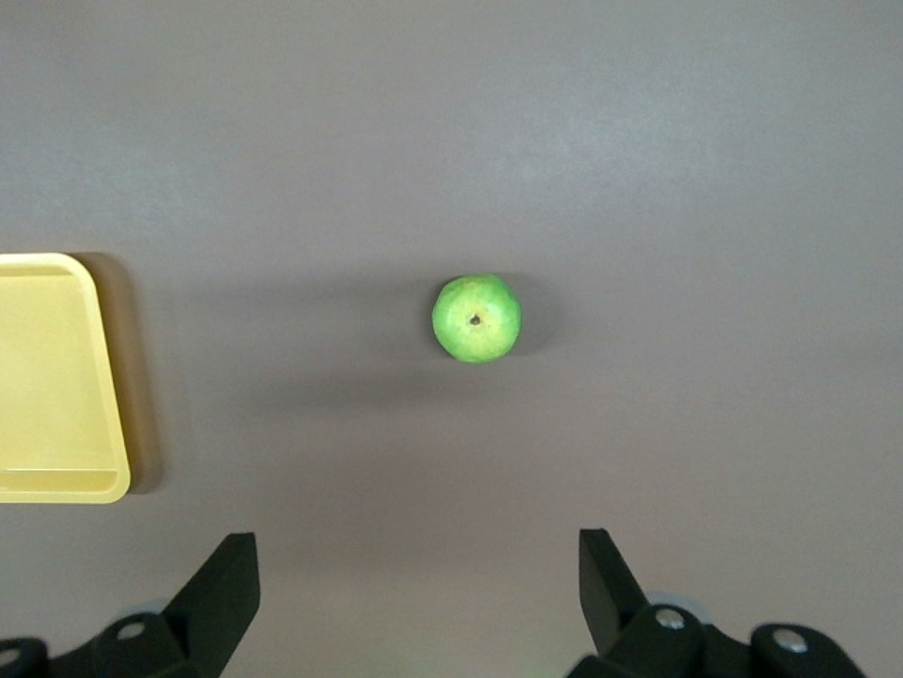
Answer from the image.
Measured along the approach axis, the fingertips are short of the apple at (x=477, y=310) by 29 cm.
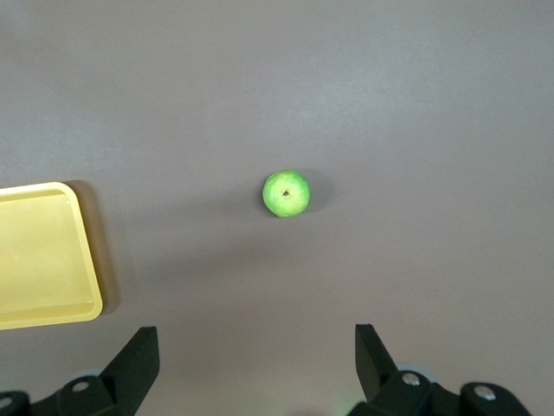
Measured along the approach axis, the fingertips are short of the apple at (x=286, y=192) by 37 cm.
